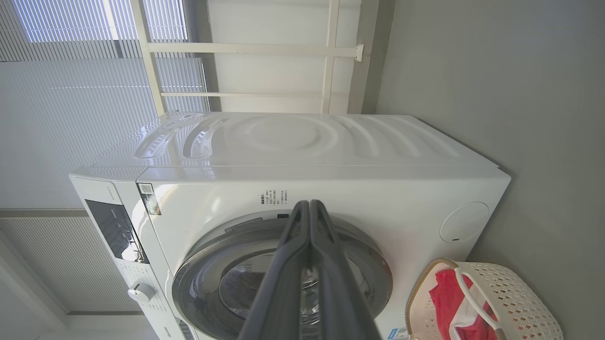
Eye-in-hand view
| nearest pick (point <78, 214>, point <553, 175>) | point <553, 175> |
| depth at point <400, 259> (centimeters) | 48.0 |
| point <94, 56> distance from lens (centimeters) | 96.1 |
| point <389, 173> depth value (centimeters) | 40.8 |
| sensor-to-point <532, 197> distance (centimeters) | 38.5 |
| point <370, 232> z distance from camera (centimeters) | 43.5 |
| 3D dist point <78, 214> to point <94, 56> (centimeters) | 92.0 |
